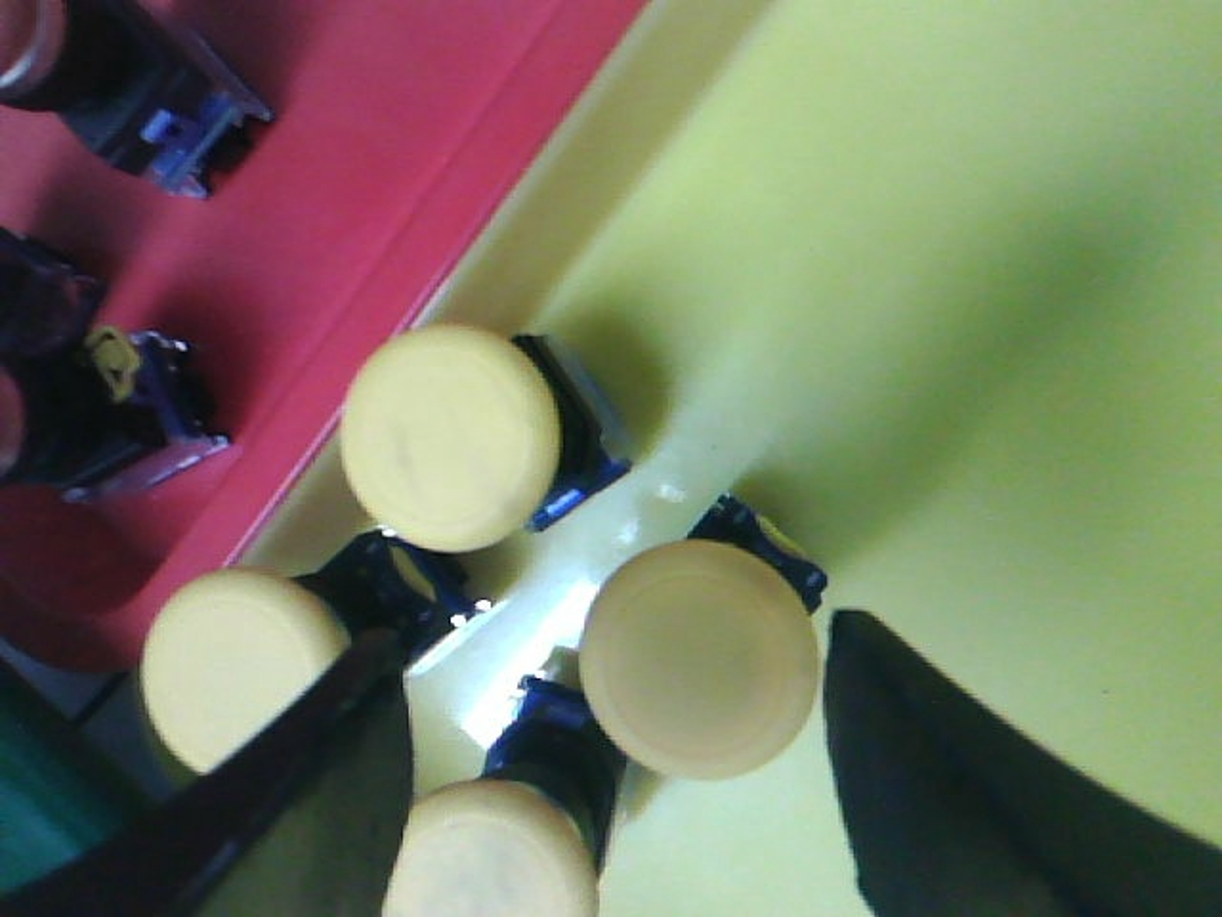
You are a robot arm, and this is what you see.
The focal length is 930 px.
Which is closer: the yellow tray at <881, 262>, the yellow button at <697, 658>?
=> The yellow button.
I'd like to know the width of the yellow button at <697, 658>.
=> 3.7 cm.
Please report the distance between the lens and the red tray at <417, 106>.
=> 23.2 cm.
